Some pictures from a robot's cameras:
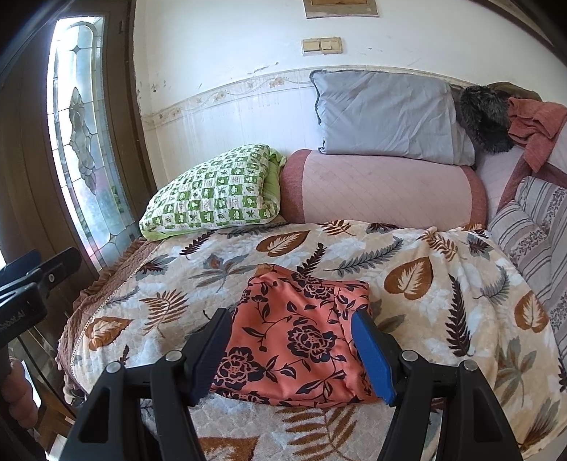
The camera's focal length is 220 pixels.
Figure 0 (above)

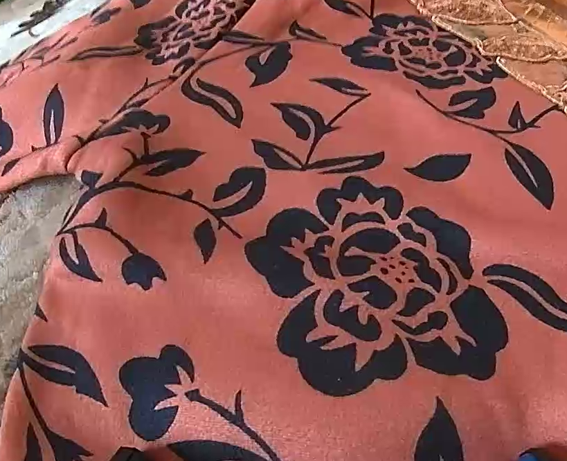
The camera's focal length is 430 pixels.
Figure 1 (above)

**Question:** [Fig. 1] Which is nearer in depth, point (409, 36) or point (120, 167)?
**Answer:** Point (120, 167) is in front.

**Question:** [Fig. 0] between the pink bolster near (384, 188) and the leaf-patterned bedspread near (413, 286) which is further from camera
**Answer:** Looks like the pink bolster.

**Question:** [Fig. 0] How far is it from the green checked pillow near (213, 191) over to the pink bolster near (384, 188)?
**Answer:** About 56 cm, straight-line.

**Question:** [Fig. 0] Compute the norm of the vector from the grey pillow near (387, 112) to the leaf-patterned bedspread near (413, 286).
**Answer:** My estimate is 63 cm.

